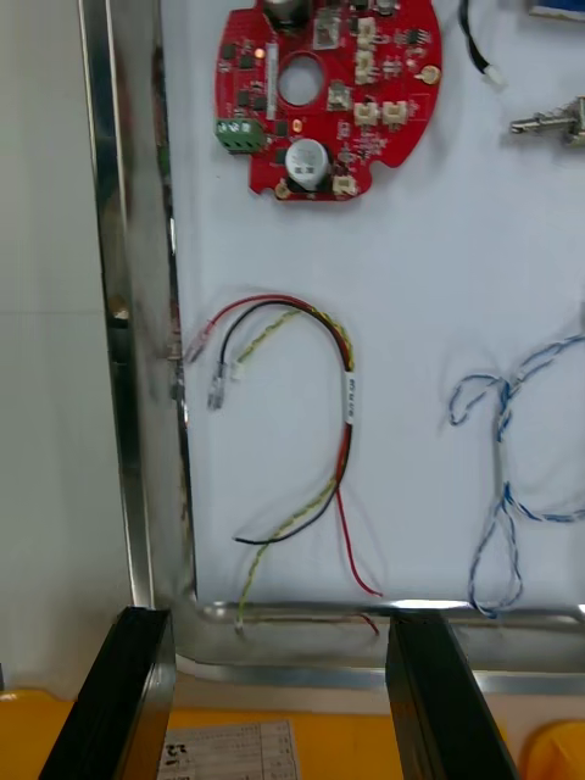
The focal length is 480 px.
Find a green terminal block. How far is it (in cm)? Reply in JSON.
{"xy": [237, 137], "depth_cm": 18.8}
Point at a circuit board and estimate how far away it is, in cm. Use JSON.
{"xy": [380, 77], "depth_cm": 18.2}
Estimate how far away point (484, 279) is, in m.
0.208
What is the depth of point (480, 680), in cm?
21.8
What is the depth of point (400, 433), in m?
0.224
